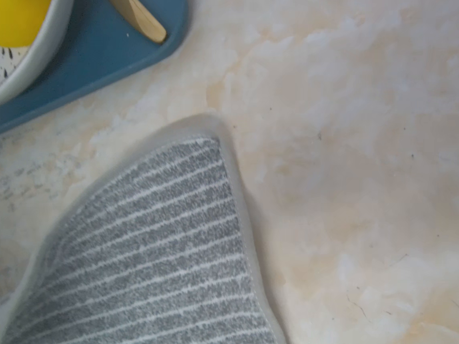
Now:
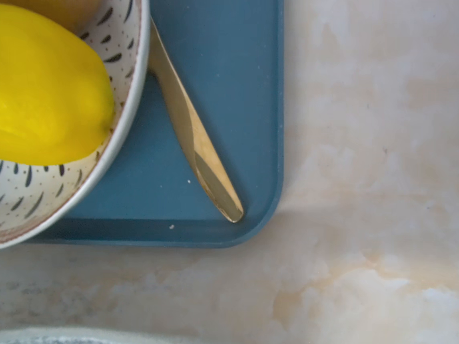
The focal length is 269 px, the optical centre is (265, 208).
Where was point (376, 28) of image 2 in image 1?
out of view
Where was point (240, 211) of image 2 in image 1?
[163, 33]
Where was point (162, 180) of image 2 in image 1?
[110, 43]
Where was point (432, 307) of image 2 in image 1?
[314, 47]
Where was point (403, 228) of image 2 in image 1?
[280, 2]
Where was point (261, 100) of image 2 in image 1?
out of view
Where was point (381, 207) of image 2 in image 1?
out of view
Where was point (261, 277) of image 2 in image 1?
[193, 81]
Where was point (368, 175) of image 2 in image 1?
out of view
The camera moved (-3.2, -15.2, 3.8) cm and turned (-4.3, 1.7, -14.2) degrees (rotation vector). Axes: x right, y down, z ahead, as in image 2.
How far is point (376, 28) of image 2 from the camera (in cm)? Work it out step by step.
Same point in image 1: out of view, so can't triangulate
Depth ≈ 14.2 cm
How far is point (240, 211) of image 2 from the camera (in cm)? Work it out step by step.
Same point in image 1: (163, 33)
Lens distortion: small, but non-square pixels can throw off triangulation
Depth ≈ 14.9 cm
